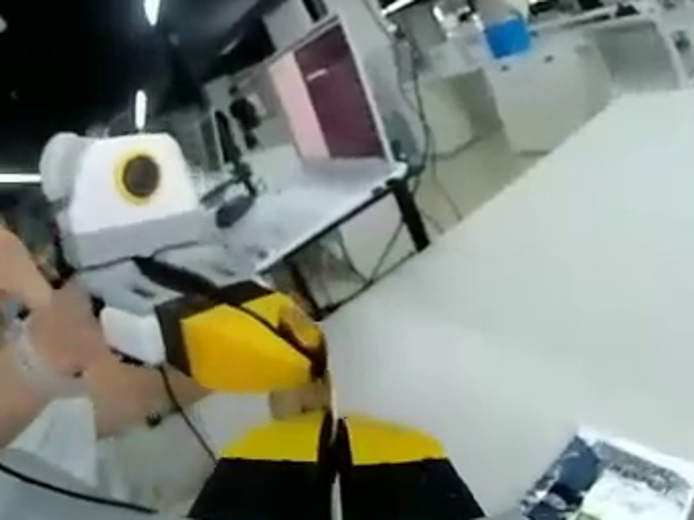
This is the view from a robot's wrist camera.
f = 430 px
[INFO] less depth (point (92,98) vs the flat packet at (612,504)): The flat packet at (612,504)
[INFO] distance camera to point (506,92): 266.7 cm
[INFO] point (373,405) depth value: 41.0 cm
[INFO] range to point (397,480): 8.0 cm
